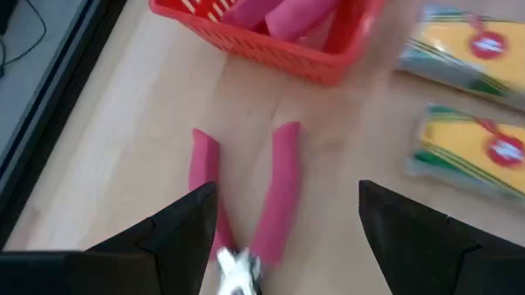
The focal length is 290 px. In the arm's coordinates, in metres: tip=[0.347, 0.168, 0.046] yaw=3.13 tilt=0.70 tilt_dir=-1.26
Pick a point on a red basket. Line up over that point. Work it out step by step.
Red basket: pixel (192, 2)
Where the gripper would land: (303, 203)
Offset right in the picture ≈ -0.053 m
Offset up in the picture ≈ 0.113 m
Picture right, in the arm's axes = (cos(yaw), sin(yaw)) = (cos(3.13), sin(3.13)) = (-1.000, 0.012)
Picture up, in the arm's axes = (-sin(yaw), cos(yaw)) = (-0.012, -1.000)
Move = offset right × picture right + offset up × picture up = -0.053 × (-1.000, 0.012) + 0.113 × (-0.012, -1.000) = (0.052, -0.114) m
New position = tip + move = (0.347, 0.168) + (0.052, -0.114) = (0.399, 0.054) m
Length of the move = √(0.052² + (-0.114)²) = 0.125 m
Lined up to begin with (within 0.02 m)? 0.125 ≥ 0.02, so no
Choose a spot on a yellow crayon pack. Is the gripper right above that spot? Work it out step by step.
Yellow crayon pack: pixel (471, 51)
Where the gripper would land: (303, 203)
Offset right in the picture ≈ 0.085 m
Offset up in the picture ≈ 0.064 m
Picture right, in the arm's axes = (cos(yaw), sin(yaw)) = (cos(3.13), sin(3.13)) = (-1.000, 0.012)
Picture up, in the arm's axes = (-sin(yaw), cos(yaw)) = (-0.012, -1.000)
Move = offset right × picture right + offset up × picture up = 0.085 × (-1.000, 0.012) + 0.064 × (-0.012, -1.000) = (-0.086, -0.063) m
New position = tip + move = (0.347, 0.168) + (-0.086, -0.063) = (0.261, 0.105) m
Length of the move = √((-0.086)² + (-0.063)²) = 0.107 m
Lined up (within 0.02 m)? 0.107 ≥ 0.02, so no
